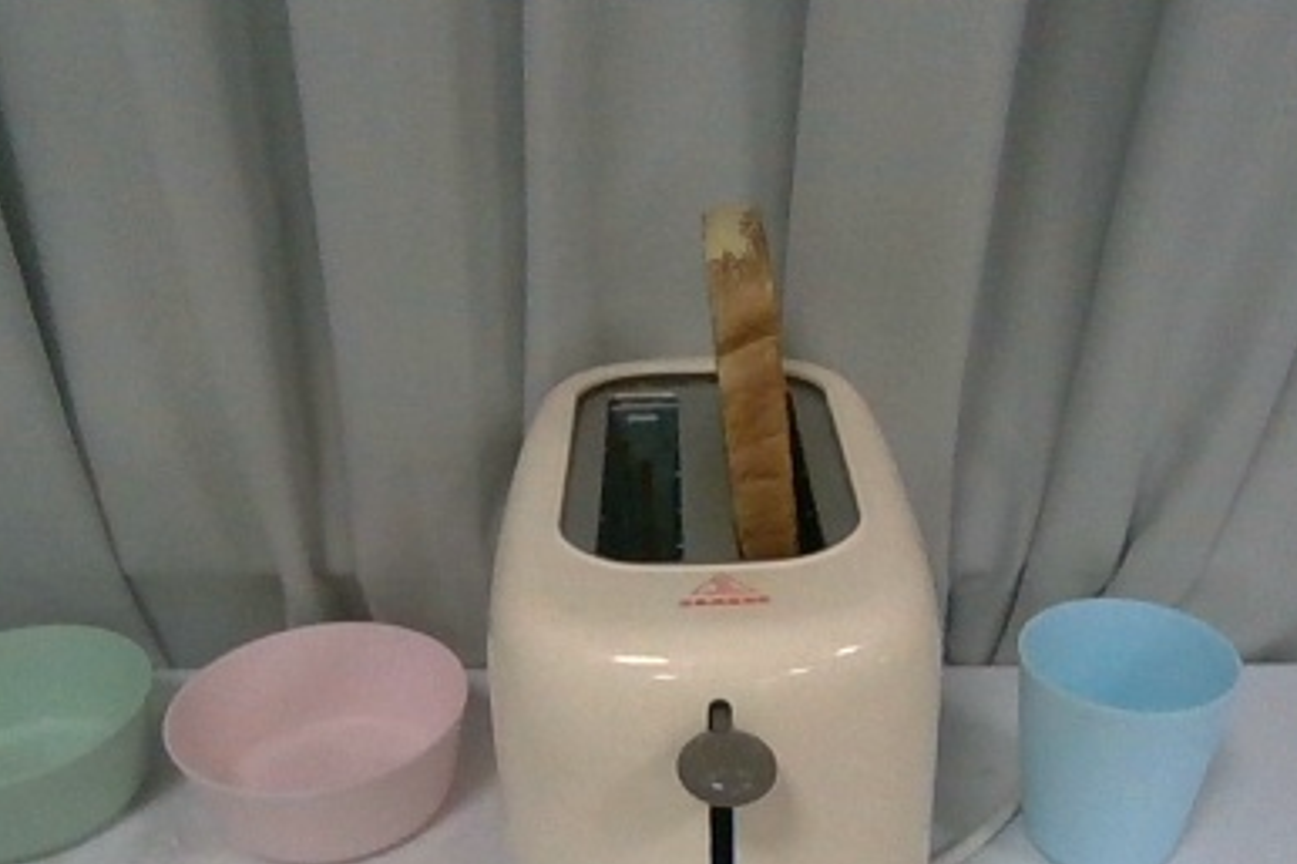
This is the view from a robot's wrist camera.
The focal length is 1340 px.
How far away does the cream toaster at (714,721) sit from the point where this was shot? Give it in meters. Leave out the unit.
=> 0.341
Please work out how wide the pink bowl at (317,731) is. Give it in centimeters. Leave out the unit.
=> 11.6
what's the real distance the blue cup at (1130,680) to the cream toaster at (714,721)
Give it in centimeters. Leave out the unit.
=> 23.6
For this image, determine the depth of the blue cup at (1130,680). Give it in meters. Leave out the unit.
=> 0.508
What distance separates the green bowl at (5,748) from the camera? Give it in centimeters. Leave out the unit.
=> 57.3
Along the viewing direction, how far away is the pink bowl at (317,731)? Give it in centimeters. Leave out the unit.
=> 57.9
